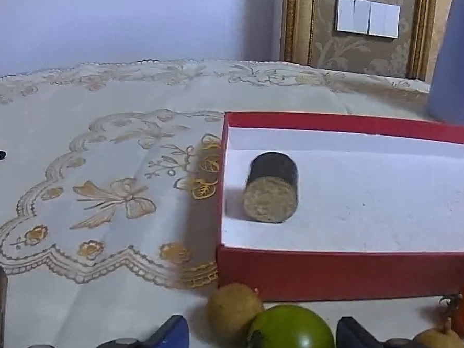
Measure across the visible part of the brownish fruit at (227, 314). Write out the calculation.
True size ≈ 2.6 cm
Edge pixels: (213, 334), (248, 287)
Size in the image = √((248 - 213)² + (334 - 287)²) = 59 px
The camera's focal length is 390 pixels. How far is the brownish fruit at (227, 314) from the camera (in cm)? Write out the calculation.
Distance from the camera = focal length · true size / size in the image = 390 · 2.6 / 59 = 17.2 cm
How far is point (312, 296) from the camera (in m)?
0.193
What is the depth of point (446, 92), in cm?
45.0
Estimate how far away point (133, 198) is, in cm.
26.6
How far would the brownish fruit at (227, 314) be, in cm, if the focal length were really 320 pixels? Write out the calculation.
Distance from the camera = focal length · true size / size in the image = 320 · 2.6 / 59 = 14.1 cm
